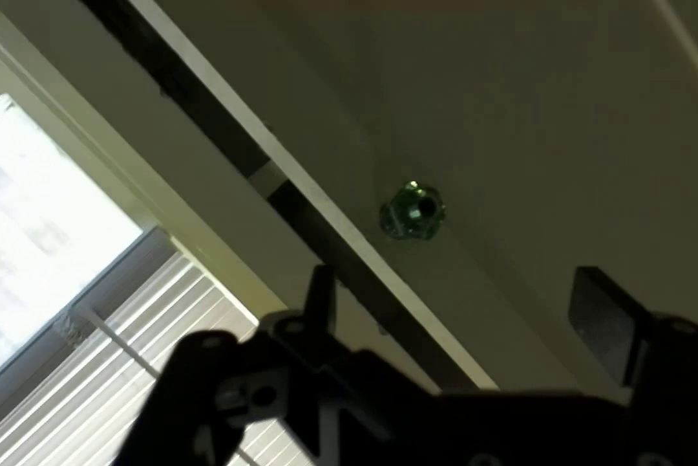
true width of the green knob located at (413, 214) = 30 mm
